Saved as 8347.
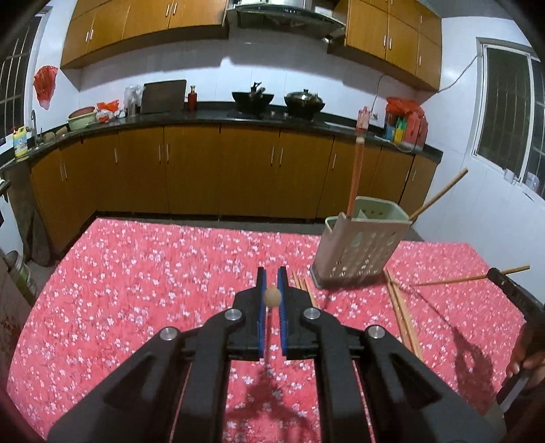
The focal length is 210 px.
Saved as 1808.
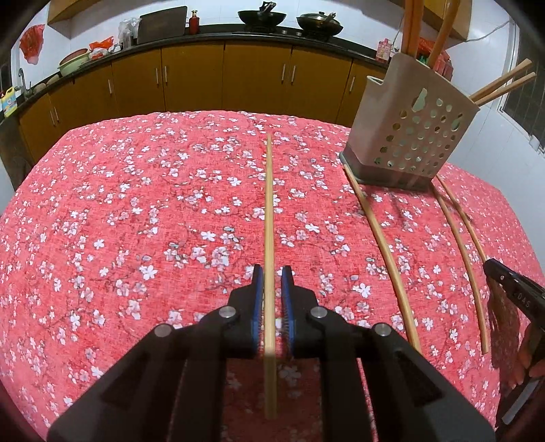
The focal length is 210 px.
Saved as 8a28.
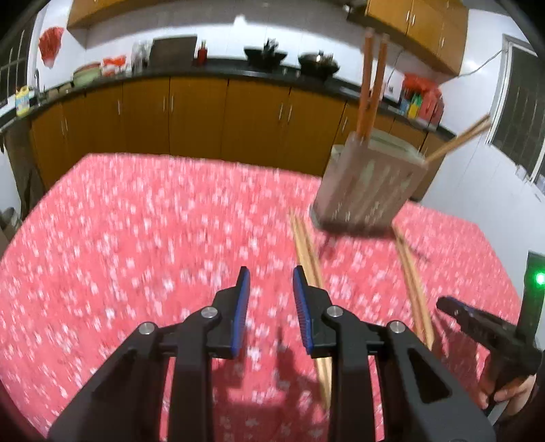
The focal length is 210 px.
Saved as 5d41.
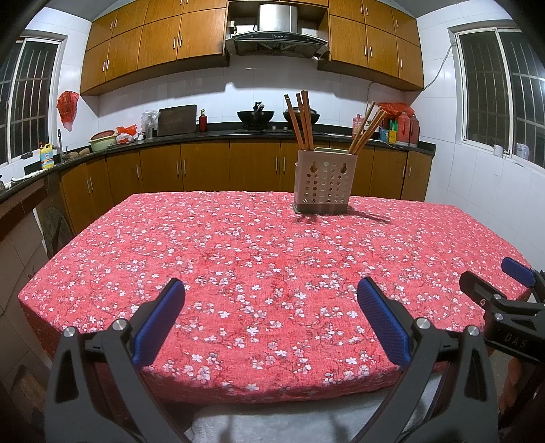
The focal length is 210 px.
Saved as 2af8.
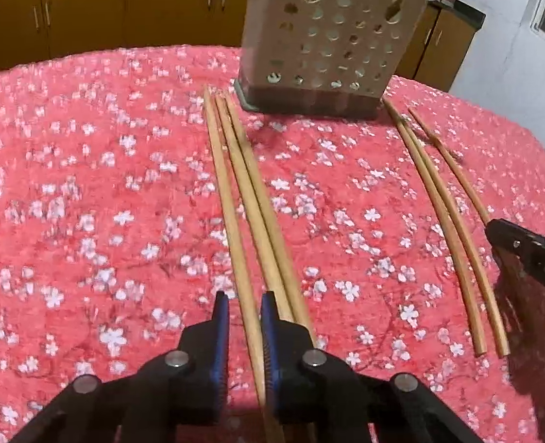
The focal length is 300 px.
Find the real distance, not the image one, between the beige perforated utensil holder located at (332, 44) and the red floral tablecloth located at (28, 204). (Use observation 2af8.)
0.232 m

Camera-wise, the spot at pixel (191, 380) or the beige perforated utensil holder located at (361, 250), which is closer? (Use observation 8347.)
The spot at pixel (191, 380)

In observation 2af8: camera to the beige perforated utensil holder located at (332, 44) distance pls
0.191 m

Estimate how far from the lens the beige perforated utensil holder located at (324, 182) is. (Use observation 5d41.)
0.443 m

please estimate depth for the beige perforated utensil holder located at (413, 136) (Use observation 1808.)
0.159 m

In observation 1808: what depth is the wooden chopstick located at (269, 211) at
0.164 m

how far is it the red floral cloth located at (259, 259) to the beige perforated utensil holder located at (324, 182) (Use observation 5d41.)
0.236 m

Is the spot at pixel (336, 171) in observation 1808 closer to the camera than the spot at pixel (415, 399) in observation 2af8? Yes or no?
No

